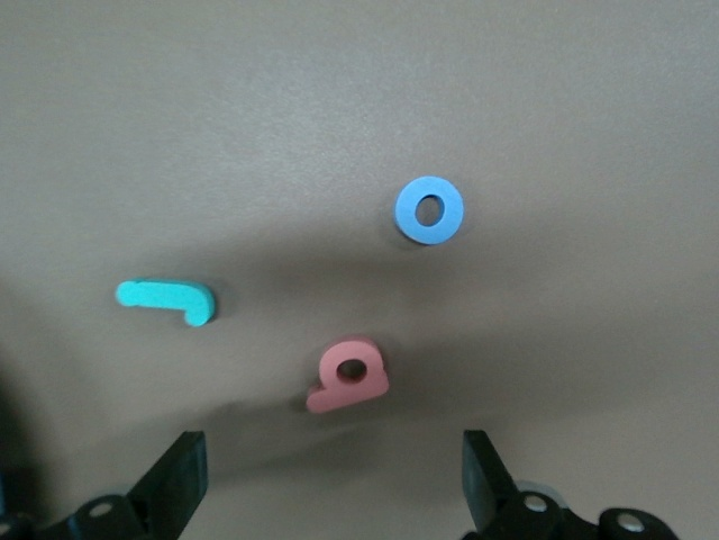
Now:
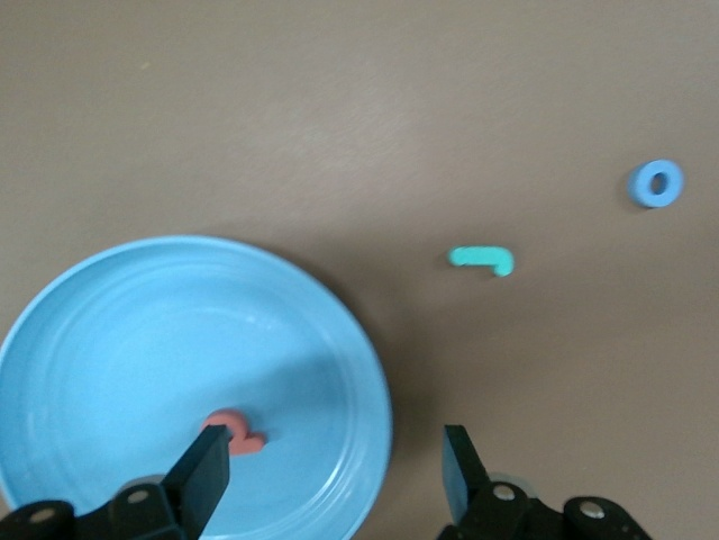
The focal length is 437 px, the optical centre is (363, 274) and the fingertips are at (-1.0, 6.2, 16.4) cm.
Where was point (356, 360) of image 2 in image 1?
out of view
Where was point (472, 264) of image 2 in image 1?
[148, 306]
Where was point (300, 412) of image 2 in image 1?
out of view
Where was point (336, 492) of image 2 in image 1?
out of view
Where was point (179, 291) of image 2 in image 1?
out of view
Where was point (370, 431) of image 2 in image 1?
out of view
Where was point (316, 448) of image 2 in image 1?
out of view
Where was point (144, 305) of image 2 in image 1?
out of view
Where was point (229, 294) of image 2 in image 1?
out of view
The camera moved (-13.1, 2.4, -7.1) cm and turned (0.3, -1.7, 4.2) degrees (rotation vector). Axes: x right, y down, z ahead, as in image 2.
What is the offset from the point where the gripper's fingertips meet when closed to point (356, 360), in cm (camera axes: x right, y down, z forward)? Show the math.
Same point in image 1: out of view, so can't triangulate
Depth ~ 22.3 cm
Right of the camera = (x - centre x) * depth / focal length = (356 - 363) * 22.3 / 437 = -0.4 cm
Down from the camera = (y - centre y) * depth / focal length = (360 - 274) * 22.3 / 437 = 4.4 cm
Offset = (right, down, depth) - fingertips = (-0.4, 4.4, 22.3) - (-1.0, 6.2, 16.4) = (0.6, -1.8, 5.9) cm
Between the fingers? no
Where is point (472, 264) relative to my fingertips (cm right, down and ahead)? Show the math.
Same point in image 1: (148, 306)
Lens distortion: small
Corrected for the turn = (148, 306) rotated by (-0.3, 1.7, -4.2) degrees = (167, 323)
Parallax in x = 167 - 472 = -305 px
Pixels from centre = 167 - 363 = -196 px
Depth = (focal length * move right - pixels from centre * move ahead) / parallax = (437 * (-13.1) - (-196) * (-7.1)) / (-305) = (-5724.7 - 1391.6) / (-305) = -7116.3 / (-305) = 23.3 cm
Right of the camera = (x - centre x) * depth / focal length = (472 - 363) * 23.3 / 437 = 5.8 cm
Down from the camera = (y - centre y) * depth / focal length = (264 - 274) * 23.3 / 437 = -0.5 cm
Offset = (right, down, depth) - fingertips = (5.8, -0.5, 23.3) - (-1.0, 6.2, 16.4) = (6.8, -6.7, 6.9) cm
Between the fingers? no
